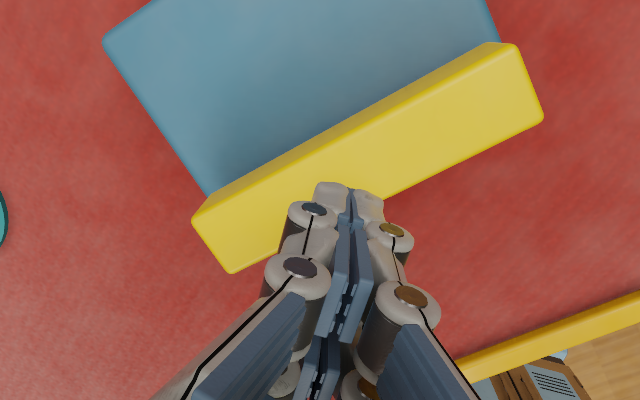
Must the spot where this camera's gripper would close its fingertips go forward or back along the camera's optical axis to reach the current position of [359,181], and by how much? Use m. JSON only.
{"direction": "forward", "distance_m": 0.063}

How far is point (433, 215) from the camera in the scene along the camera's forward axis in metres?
0.355

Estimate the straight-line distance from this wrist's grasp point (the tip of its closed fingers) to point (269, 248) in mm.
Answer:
85

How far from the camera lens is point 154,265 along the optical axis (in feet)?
1.273

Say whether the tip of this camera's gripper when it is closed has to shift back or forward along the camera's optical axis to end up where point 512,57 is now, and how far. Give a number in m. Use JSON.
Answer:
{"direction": "forward", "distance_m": 0.038}

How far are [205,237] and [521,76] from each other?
172 mm

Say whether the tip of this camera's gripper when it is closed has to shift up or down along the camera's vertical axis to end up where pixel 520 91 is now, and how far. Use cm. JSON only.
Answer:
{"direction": "up", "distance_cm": 7.1}

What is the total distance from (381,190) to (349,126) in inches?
1.41

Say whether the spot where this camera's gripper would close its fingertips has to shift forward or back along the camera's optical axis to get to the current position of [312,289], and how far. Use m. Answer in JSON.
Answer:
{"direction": "back", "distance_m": 0.060}

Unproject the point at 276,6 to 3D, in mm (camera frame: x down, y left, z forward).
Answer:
(-104, 23, 229)

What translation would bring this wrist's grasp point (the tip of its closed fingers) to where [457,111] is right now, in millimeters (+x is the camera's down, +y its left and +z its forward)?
(-63, -59, 48)

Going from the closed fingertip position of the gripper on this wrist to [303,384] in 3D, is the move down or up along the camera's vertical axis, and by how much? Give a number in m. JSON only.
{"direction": "down", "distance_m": 0.025}

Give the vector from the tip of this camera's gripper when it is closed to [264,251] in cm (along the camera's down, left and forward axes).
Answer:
(0.5, 3.4, 8.0)

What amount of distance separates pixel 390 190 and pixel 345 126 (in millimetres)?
40

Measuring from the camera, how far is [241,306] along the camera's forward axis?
39.9 centimetres

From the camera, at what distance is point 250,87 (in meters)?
0.246

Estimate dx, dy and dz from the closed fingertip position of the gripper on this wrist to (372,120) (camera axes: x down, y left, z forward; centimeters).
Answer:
(-6.0, -2.1, 5.3)

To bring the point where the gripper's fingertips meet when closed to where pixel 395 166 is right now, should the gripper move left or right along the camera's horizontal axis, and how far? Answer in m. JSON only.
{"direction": "right", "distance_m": 0.033}

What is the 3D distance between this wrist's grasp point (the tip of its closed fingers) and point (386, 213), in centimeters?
21.5

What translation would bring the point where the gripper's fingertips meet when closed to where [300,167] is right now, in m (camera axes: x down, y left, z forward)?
(-0.039, 0.014, 0.062)
